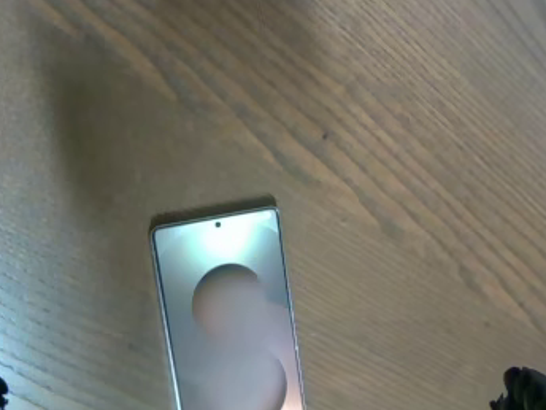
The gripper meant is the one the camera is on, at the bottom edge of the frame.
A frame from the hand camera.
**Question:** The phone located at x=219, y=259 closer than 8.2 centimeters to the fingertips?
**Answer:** No.

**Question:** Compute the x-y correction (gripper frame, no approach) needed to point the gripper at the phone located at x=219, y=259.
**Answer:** Left: 2.3 centimeters / down: 8.2 centimeters.

